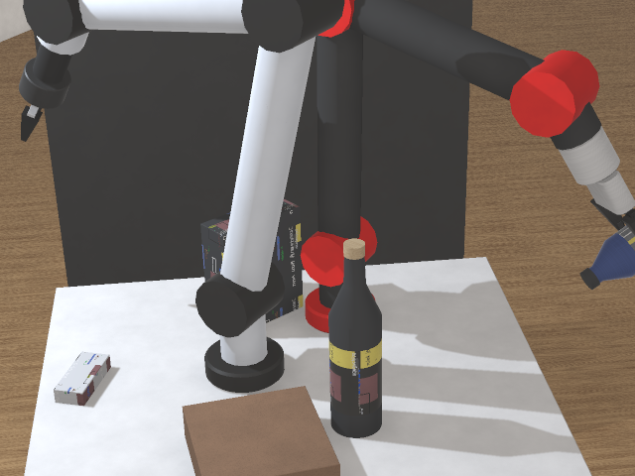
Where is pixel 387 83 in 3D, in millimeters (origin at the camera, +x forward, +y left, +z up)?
(2342, -134, 295)

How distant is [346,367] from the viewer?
1735 millimetres

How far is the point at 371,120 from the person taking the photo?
237.3 cm

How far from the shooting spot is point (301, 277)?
209.9 centimetres

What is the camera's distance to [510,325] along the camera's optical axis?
2.056m

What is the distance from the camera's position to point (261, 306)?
6.084 feet

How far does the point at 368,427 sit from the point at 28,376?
1.583 metres

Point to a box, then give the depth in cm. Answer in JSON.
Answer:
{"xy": [82, 379], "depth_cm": 189.9}

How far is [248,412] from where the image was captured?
5.766 feet

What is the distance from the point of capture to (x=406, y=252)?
2514 mm

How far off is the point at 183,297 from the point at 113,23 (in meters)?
0.597

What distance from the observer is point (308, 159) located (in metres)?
2.396

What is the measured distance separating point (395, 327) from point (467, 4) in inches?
25.48

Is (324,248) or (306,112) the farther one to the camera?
(306,112)

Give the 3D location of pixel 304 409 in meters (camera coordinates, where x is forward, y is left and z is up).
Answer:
(1.761, 0.019, -0.246)

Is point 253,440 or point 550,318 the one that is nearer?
point 253,440

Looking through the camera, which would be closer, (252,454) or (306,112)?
(252,454)

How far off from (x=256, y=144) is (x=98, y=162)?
737 millimetres
